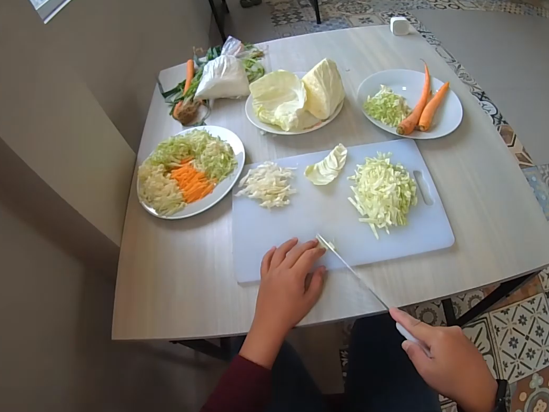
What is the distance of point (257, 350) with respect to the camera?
1.294ft

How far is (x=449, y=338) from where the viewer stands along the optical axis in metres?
0.290

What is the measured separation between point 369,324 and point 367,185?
0.391m

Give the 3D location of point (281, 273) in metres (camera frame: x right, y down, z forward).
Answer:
(0.010, 0.092, 0.433)

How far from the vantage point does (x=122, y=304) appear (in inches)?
19.67

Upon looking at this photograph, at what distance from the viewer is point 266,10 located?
2.673 meters

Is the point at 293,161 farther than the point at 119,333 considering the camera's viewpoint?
Yes

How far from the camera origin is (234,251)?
1.699ft

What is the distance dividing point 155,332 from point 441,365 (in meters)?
0.420

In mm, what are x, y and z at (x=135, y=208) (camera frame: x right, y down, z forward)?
(-278, 4, 607)

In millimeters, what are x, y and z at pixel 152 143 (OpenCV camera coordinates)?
(-284, -150, 715)

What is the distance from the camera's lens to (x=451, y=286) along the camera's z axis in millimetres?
422

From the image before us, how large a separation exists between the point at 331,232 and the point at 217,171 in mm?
240

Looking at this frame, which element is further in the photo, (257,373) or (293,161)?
(293,161)

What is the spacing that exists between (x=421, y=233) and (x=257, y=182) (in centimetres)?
28.7

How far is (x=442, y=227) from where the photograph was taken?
46.5 cm

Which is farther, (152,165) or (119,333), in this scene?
(152,165)

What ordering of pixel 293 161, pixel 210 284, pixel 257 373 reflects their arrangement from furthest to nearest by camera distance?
pixel 293 161 > pixel 210 284 > pixel 257 373

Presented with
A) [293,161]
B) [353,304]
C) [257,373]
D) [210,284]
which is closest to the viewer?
[257,373]

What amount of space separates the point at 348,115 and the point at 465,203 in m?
0.296

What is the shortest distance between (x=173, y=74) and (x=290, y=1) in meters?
2.560

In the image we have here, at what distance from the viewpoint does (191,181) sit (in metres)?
0.591

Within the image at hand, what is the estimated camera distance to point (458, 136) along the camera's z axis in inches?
22.21
